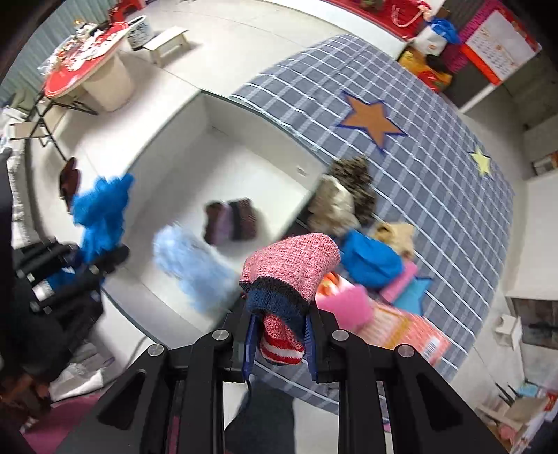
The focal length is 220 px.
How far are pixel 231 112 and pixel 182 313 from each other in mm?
296

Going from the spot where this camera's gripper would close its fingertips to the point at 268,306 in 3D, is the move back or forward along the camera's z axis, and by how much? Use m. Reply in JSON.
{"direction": "back", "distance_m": 0.042}

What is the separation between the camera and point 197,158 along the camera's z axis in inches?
12.11

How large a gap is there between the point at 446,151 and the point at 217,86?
1107 millimetres

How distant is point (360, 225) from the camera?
32.7cm

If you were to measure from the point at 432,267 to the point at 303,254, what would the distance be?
0.357 meters

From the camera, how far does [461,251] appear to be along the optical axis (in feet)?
1.103

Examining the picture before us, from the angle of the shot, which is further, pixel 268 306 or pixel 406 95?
pixel 406 95

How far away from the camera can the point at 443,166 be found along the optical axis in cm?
35.4

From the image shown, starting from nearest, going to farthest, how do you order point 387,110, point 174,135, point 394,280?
point 174,135 → point 394,280 → point 387,110

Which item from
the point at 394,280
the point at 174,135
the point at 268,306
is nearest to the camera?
the point at 268,306

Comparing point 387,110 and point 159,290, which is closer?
point 159,290

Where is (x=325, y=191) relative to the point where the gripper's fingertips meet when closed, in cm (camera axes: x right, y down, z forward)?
(5.5, -9.5, 13.2)

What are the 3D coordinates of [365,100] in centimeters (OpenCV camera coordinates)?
(17.3, -28.5, 35.3)

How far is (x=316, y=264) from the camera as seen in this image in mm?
103

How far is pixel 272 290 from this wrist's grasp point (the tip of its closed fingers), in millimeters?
43

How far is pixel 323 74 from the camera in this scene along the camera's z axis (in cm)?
34.6

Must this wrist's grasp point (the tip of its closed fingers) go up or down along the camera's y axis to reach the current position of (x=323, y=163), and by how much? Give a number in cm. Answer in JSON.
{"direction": "up", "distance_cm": 12.3}

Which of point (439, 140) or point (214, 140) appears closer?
point (214, 140)

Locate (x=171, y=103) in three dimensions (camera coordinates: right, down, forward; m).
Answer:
(-0.599, -0.731, 0.888)

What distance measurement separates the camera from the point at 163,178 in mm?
289

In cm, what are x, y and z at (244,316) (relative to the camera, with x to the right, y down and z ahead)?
(-1.6, 3.4, 9.0)

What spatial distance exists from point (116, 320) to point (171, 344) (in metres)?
0.946

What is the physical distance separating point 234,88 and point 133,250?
1031mm

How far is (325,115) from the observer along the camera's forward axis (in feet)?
1.121

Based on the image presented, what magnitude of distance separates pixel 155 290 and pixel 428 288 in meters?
0.470

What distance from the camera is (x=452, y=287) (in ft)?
1.071
